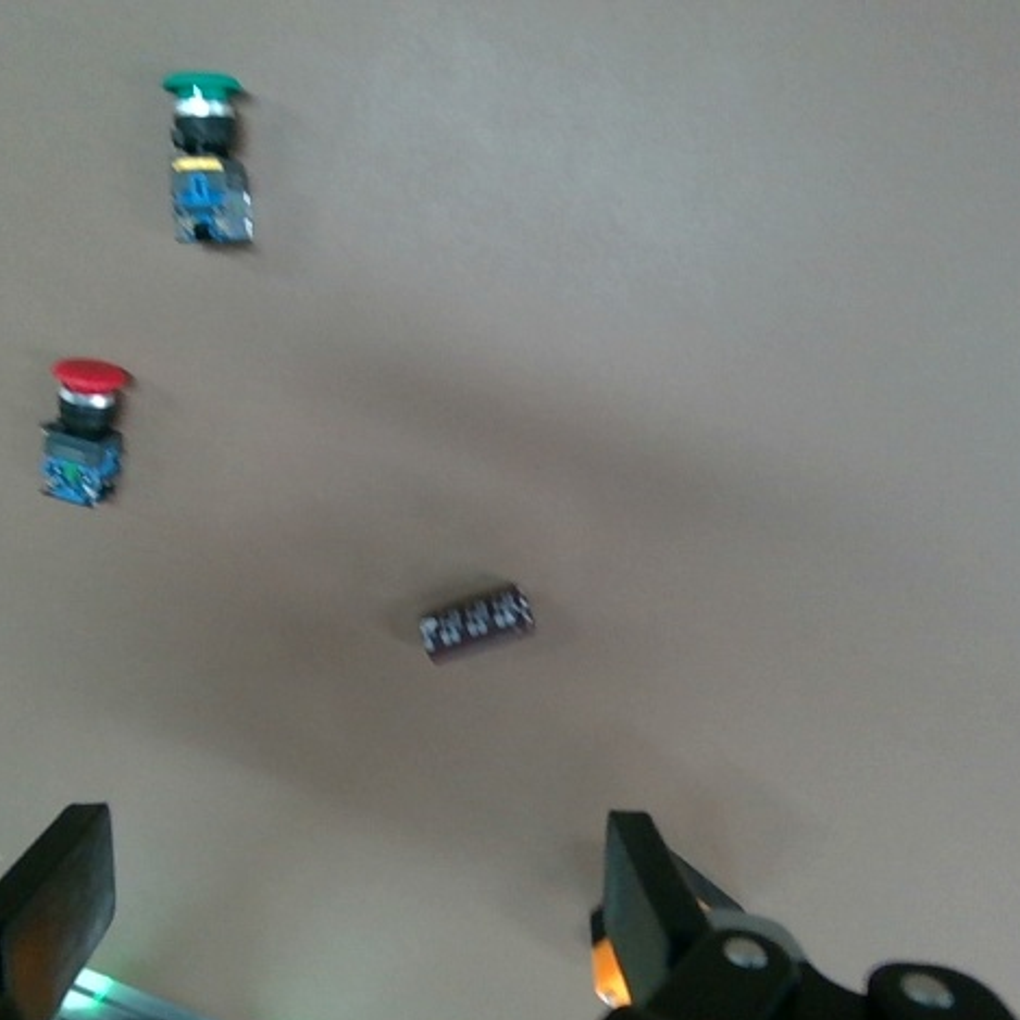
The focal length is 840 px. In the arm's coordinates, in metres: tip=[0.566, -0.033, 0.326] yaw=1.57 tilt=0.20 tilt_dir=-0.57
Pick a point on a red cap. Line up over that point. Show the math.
Red cap: pixel (81, 375)
Spot straight below the gripper: (462, 467)
Error right in the picture ≈ -0.207 m
Error up in the picture ≈ 0.055 m
Picture right, in the arm's axes = (cos(yaw), sin(yaw)) = (cos(1.57), sin(1.57)) = (0.001, 1.000)
Picture up, in the arm's axes = (-sin(yaw), cos(yaw)) = (-1.000, 0.001)
Move = error right × picture right + error up × picture up = -0.207 × (0.001, 1.000) + 0.055 × (-1.000, 0.001) = (-0.055, -0.207) m
New position = tip + move = (0.566, -0.033) + (-0.055, -0.207) = (0.511, -0.240) m
Length of the move = √((-0.055)² + (-0.207)²) = 0.214 m
Lined up before moving (within 0.02 m)? 0.214 ≥ 0.02, so no
